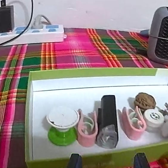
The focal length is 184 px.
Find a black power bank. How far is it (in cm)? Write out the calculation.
Pixel: (107, 119)
Endpoints: (97, 121), (117, 121)
Apparent size = 117 − 97 = 20 px
Physical size ≈ 2.2 cm
Distance = focal length × physical size / apparent size = 184 × 2.2 / 20 = 20.2 cm
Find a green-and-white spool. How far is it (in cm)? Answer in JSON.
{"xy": [61, 126], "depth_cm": 17.6}
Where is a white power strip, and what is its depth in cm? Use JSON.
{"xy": [40, 36], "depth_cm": 39.9}
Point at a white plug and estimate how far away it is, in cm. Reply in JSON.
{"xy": [153, 119], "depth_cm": 22.6}
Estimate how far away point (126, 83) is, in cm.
30.1
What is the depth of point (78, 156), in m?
0.113
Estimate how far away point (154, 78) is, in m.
0.311
